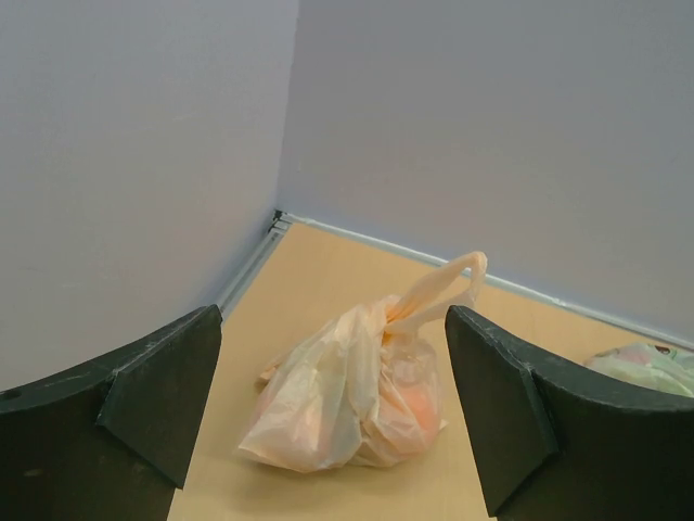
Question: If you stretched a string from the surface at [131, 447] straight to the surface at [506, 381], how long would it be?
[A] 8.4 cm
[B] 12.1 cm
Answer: A

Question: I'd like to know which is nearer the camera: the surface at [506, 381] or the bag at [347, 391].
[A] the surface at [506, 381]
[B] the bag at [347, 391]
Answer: A

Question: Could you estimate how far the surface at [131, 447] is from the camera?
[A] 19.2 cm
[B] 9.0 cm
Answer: B

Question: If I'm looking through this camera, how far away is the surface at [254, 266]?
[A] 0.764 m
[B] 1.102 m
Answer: A

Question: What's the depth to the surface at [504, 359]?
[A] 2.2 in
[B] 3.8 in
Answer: B

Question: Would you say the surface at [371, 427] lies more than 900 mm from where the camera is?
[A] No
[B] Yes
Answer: A

